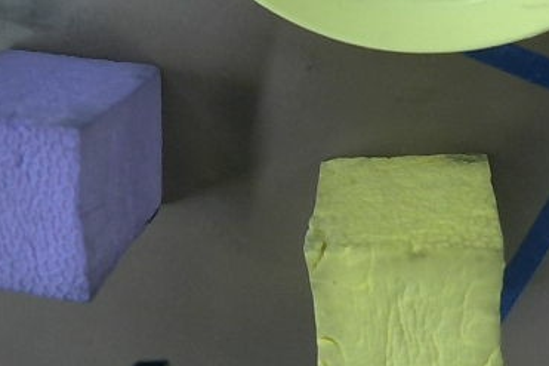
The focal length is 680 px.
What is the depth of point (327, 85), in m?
0.24
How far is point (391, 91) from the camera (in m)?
0.24
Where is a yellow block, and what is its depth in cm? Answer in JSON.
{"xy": [409, 283], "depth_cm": 19.7}
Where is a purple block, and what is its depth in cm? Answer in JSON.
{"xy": [30, 172], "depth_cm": 19.4}
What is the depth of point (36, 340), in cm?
29.7
